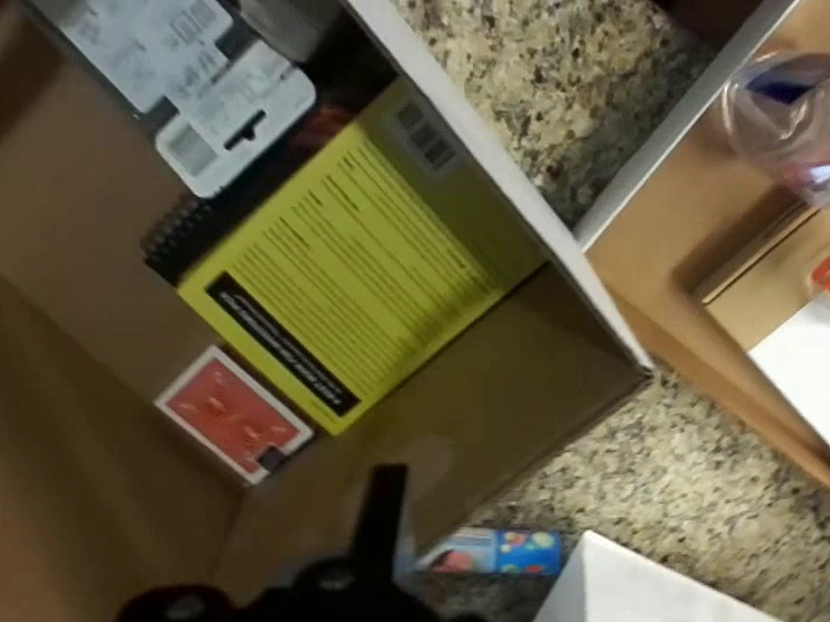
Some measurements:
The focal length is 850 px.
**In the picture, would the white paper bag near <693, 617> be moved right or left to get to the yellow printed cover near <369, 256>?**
left

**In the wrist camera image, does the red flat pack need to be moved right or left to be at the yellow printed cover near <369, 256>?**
right

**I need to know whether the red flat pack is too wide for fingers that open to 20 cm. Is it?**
no

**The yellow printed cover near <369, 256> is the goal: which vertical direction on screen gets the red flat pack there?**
up

